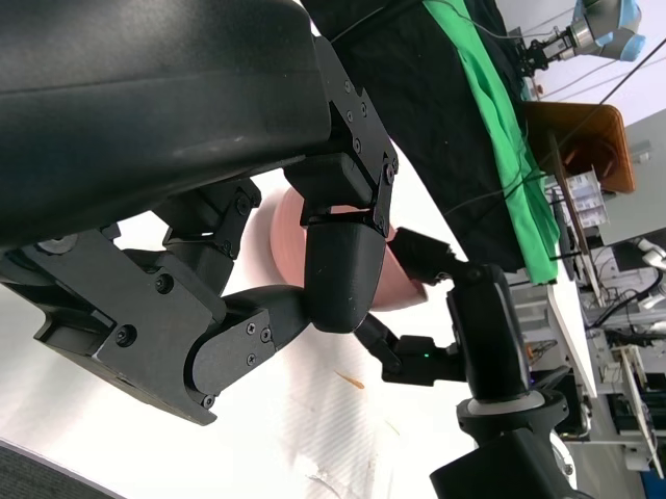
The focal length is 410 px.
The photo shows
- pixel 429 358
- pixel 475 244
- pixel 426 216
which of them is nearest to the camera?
pixel 429 358

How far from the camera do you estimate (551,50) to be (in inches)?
45.78

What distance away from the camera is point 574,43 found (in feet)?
3.644

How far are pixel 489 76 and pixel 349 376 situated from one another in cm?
73.2

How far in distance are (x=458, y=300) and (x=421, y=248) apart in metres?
0.045

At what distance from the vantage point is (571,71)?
55.00 inches

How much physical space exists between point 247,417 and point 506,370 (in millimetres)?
177

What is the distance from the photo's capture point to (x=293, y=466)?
0.982 feet

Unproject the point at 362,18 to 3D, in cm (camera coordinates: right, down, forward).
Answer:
(4.0, -38.5, 68.0)

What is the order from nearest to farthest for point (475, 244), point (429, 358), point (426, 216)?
point (429, 358), point (426, 216), point (475, 244)

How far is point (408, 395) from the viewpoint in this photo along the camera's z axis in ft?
1.519

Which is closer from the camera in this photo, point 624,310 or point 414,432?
point 414,432

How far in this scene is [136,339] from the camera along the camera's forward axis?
0.273 feet

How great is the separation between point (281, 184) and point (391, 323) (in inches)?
8.31

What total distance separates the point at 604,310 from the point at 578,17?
2454mm

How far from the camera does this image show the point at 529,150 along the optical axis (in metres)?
1.116

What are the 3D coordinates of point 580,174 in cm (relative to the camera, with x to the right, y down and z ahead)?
(62.5, -19.6, 105.9)

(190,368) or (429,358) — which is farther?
(429,358)

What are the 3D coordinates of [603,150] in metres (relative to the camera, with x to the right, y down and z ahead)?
(0.659, -0.248, 1.018)

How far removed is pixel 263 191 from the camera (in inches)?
13.94

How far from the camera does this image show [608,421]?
346.1 cm

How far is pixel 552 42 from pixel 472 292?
3.839 ft

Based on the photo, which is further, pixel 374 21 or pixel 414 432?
pixel 374 21
